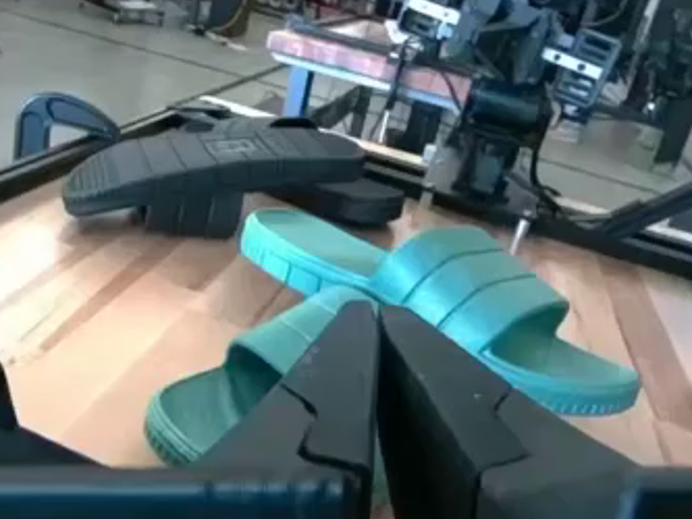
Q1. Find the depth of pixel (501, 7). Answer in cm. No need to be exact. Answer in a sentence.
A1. From the look of it, pixel (501, 7) is 55 cm from the camera.

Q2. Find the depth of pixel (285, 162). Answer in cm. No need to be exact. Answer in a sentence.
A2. From the look of it, pixel (285, 162) is 55 cm from the camera.

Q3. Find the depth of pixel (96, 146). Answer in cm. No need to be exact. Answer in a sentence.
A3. From the look of it, pixel (96, 146) is 64 cm from the camera.

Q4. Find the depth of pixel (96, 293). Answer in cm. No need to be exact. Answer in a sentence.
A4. From the look of it, pixel (96, 293) is 44 cm from the camera.

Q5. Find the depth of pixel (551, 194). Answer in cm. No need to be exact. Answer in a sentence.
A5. From the look of it, pixel (551, 194) is 85 cm from the camera.

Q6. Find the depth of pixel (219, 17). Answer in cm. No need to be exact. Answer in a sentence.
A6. From the look of it, pixel (219, 17) is 458 cm from the camera.

